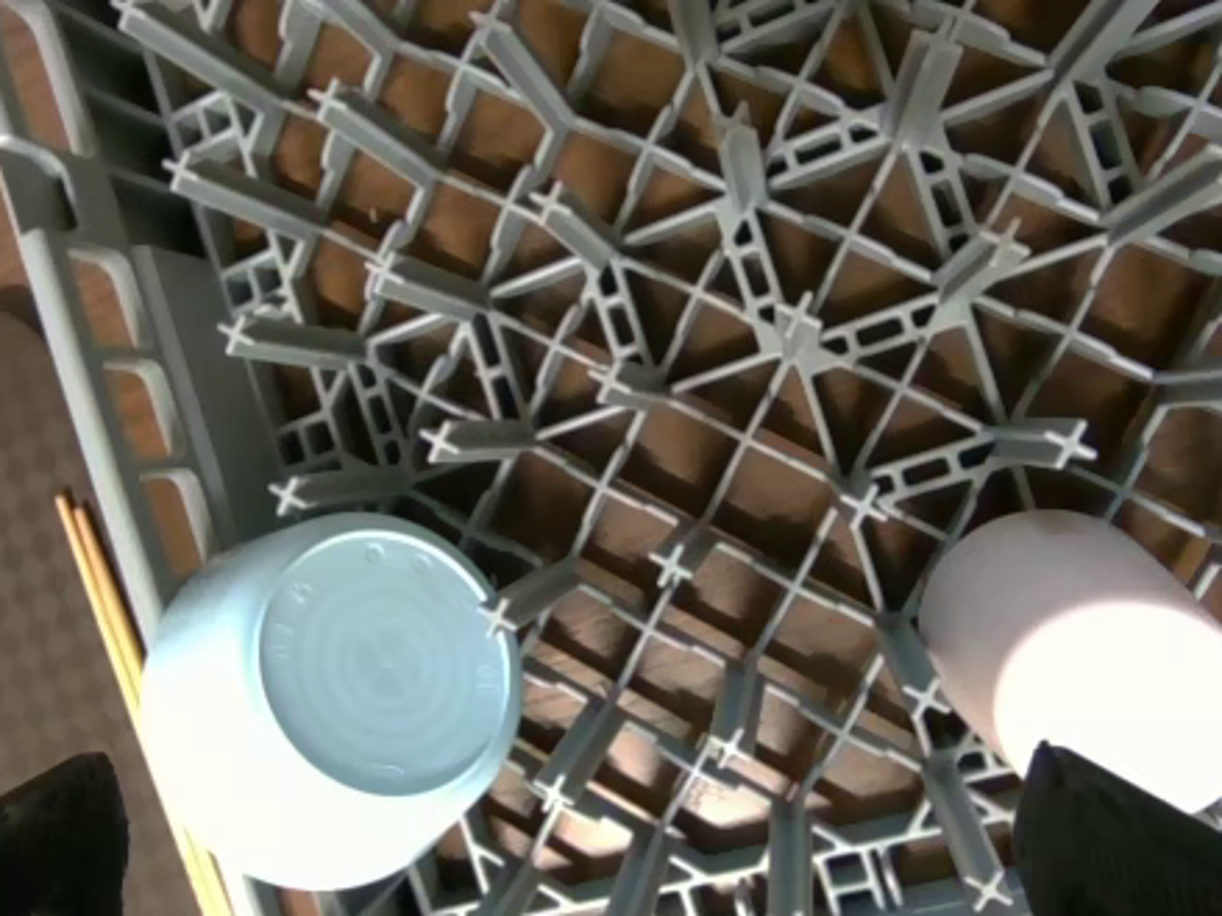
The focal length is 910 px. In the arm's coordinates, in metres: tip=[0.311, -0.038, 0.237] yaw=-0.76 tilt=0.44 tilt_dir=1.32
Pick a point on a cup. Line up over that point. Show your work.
Cup: at (1092, 666)
Spot straight below the gripper: (733, 562)
Gap right in the picture: about 0.090 m
Gap up in the picture: about -0.009 m
Picture right, in the arm's axes = (cos(yaw), sin(yaw)) = (cos(-0.76), sin(-0.76)) = (0.725, -0.689)
Picture up, in the arm's axes = (-sin(yaw), cos(yaw)) = (0.689, 0.725)
Move = gap right * picture right + gap up * picture up = 0.090 * (0.725, -0.689) + (-0.009) * (0.689, 0.725) = (0.059, -0.069) m
Target = tip + move = (0.311, -0.038) + (0.059, -0.069) = (0.370, -0.107) m
Distance to move = sqrt(0.059^2 + (-0.069)^2) = 0.091 m
Lined up to begin with (within 0.02 m)? 0.091 >= 0.02, so no
